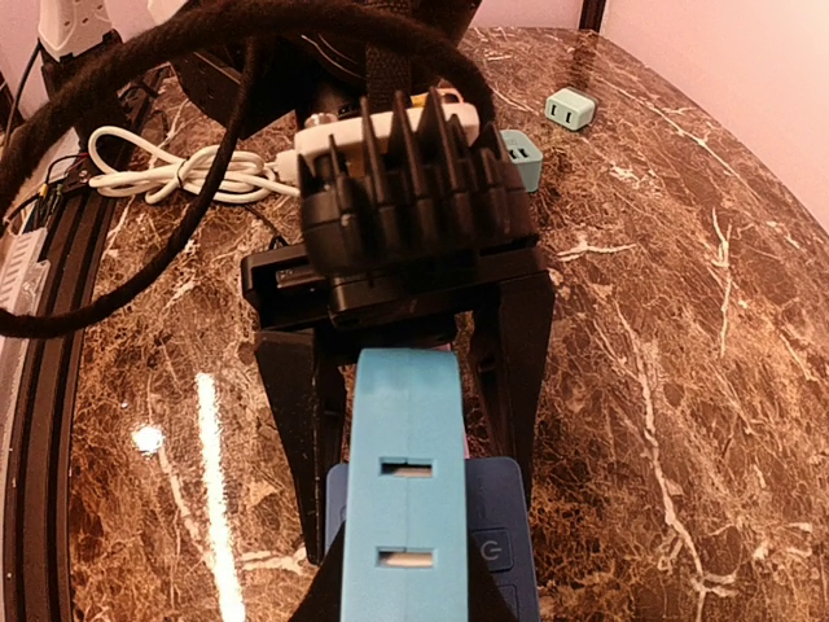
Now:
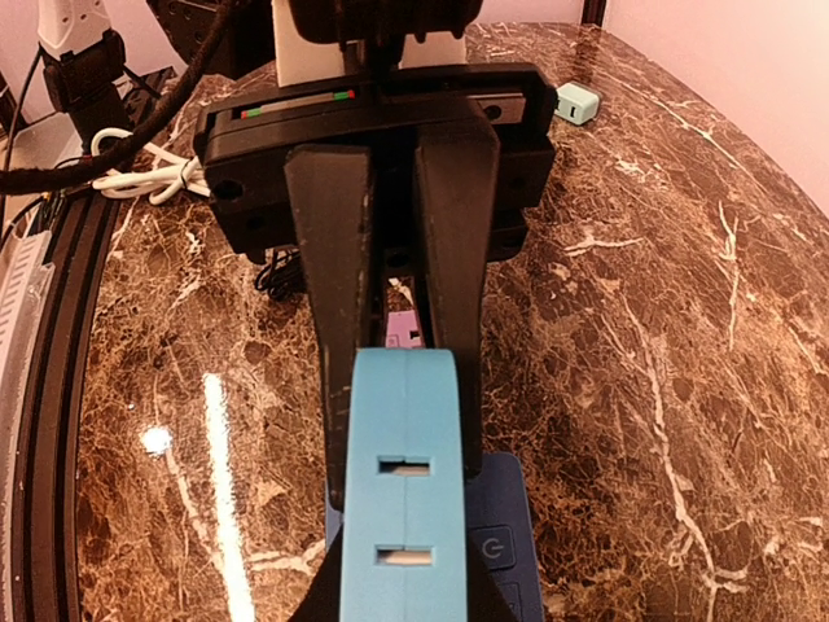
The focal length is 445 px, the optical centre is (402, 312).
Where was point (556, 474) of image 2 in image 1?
[546, 478]
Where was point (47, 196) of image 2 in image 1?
[43, 193]
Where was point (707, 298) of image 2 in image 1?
[699, 304]
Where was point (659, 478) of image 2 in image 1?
[649, 483]
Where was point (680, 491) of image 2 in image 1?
[670, 496]
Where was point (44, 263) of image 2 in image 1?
[39, 260]
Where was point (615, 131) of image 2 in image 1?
[611, 137]
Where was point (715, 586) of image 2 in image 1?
[704, 590]
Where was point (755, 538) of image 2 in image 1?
[744, 543]
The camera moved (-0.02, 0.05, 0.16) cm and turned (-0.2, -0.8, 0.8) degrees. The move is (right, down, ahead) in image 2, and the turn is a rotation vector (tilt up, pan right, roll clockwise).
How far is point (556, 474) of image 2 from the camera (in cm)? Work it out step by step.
In image 1: (546, 478)
Lens distortion: too large to triangulate
Estimated depth: about 20.7 cm
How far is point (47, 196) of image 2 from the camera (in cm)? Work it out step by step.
In image 1: (43, 193)
Lens distortion: too large to triangulate
Estimated depth: about 36.1 cm
